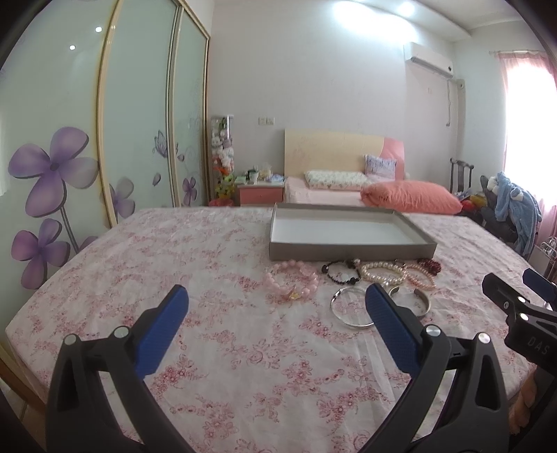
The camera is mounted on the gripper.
[INFO] depth order pixel x=316, y=64 vs pixel x=405, y=197 - farther: Pixel x=316, y=64.
[INFO] depth order pixel x=251, y=116 vs pixel x=430, y=231 - farther: Pixel x=251, y=116.
[INFO] depth order pixel x=404, y=98 vs pixel x=435, y=195 - farther: Pixel x=404, y=98.
[INFO] pixel x=408, y=171 depth (from camera): 2.37 m.
[INFO] measured distance pixel x=408, y=171 to pixel x=435, y=195: 1.41 m.
